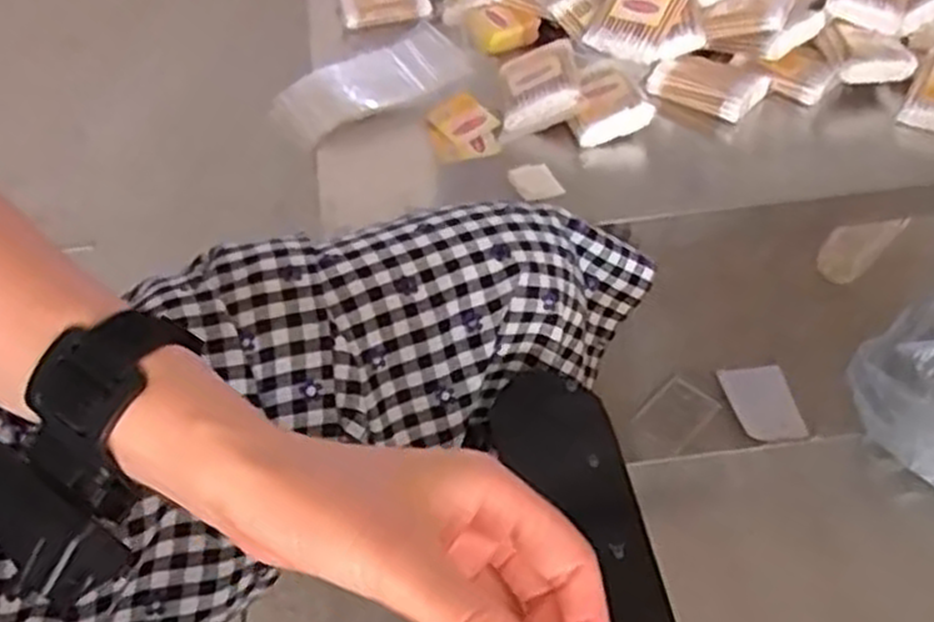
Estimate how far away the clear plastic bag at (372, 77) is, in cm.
65.4
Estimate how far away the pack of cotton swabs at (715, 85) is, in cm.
63.3
